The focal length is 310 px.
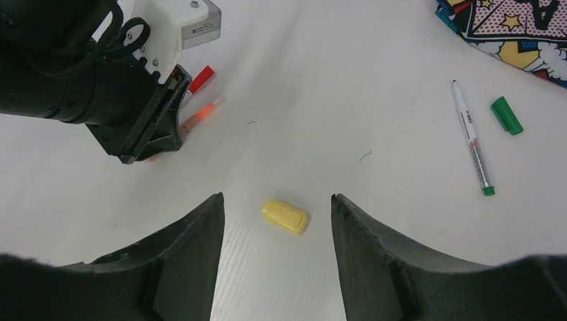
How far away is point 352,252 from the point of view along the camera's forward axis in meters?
0.105

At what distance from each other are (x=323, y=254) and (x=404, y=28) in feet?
0.943

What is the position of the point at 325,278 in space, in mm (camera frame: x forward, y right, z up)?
(297, 40, -114)

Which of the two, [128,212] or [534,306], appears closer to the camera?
[534,306]

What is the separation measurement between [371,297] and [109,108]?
0.768 feet

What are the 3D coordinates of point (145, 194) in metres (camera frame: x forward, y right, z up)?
(0.351, -0.157, -0.039)

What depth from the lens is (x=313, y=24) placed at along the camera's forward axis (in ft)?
1.318

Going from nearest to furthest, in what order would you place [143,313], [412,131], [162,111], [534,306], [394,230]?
[534,306]
[143,313]
[394,230]
[162,111]
[412,131]

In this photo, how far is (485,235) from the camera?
29.3cm

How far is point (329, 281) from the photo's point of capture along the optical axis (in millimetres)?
296

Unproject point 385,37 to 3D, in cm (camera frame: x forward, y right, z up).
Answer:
(38.1, 12.5, 15.0)

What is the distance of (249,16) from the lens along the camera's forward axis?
0.419 meters

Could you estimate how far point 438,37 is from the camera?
1.218ft

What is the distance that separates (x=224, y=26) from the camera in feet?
1.372

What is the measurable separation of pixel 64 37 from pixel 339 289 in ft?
0.941

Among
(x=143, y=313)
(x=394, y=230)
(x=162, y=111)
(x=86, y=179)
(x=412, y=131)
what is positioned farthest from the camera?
(x=86, y=179)

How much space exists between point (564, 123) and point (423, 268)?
1.220ft

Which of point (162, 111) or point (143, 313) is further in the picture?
point (162, 111)

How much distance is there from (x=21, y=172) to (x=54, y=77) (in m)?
0.274

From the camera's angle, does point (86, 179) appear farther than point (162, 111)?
Yes

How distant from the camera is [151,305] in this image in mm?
65

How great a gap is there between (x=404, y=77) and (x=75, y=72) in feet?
1.049

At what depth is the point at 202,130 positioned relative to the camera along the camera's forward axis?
0.369 metres
